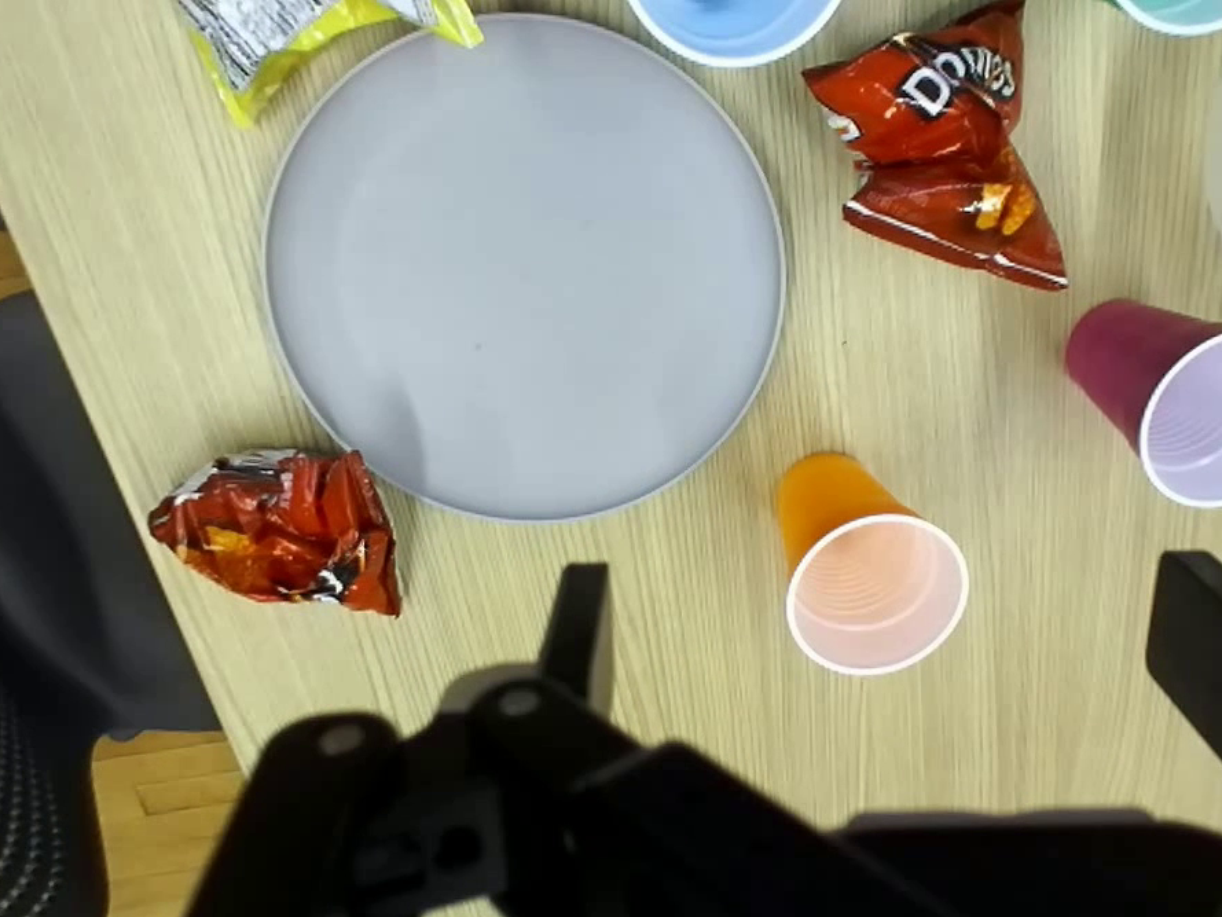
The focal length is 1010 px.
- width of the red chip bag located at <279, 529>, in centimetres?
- It measures about 8.0 centimetres.
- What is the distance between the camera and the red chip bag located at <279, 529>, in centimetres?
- Looks like 51.4 centimetres.
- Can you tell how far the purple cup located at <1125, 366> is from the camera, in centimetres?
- About 51.0 centimetres from the camera.
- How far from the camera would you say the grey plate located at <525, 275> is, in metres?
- 0.529 metres from the camera.
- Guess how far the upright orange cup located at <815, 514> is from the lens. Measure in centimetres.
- 52.2 centimetres.
